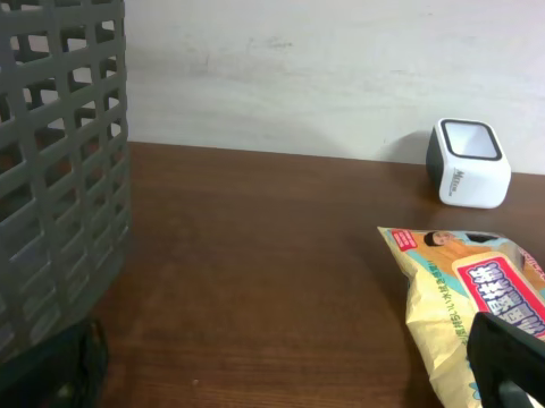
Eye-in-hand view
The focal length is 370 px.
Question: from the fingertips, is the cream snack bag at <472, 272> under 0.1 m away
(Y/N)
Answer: N.

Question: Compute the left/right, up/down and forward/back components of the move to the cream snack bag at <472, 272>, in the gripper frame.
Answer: Right 0.155 m, down 0.116 m, forward 0.184 m.

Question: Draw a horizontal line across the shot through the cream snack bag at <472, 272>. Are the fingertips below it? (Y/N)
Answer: Y.

